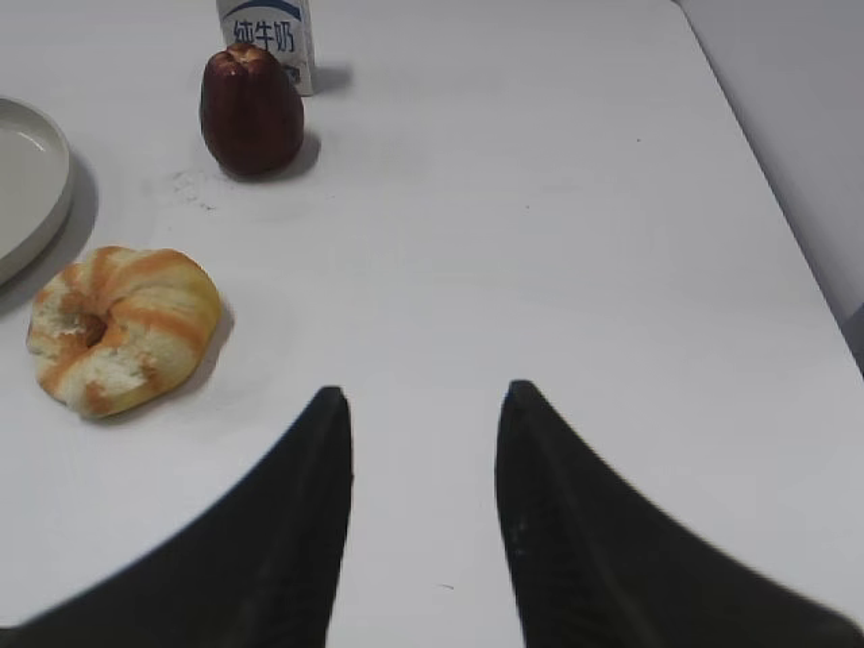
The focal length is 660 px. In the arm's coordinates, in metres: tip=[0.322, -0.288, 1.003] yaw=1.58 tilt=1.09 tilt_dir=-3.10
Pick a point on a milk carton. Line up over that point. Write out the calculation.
Milk carton: pixel (266, 35)
Spot straight below the gripper: below the image
Offset right in the image ≈ -0.117 m
Offset up in the image ≈ 0.389 m
Image right, in the arm's axes = (cos(yaw), sin(yaw)) = (cos(1.58), sin(1.58)) = (-0.009, 1.000)
Image up, in the arm's axes = (-sin(yaw), cos(yaw)) = (-1.000, -0.009)
Move = offset right × image right + offset up × image up = -0.117 × (-0.009, 1.000) + 0.389 × (-1.000, -0.009) = (-0.388, -0.121) m
Goal = tip + move = (0.322, -0.288) + (-0.388, -0.121) = (-0.066, -0.409) m
Distance to move = √((-0.388)² + (-0.121)²) = 0.406 m
Lined up already (within 0.02 m)? 0.406 ≥ 0.02, so no
